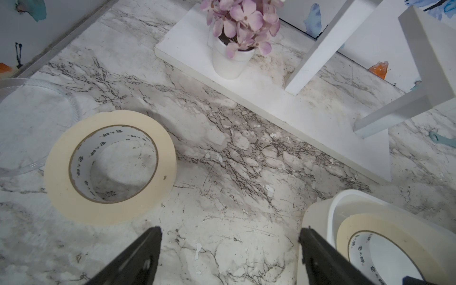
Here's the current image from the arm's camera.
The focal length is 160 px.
Measured sideways from the fingers, the position of the flower pot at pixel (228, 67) is 2mm to the left.
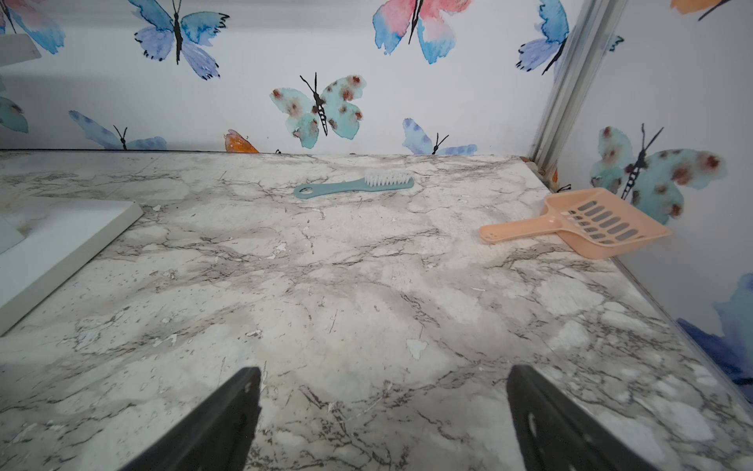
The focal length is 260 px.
Measured sideways from the fingers, the position of the white stand at pixel (69, 228) is 314mm to the left.
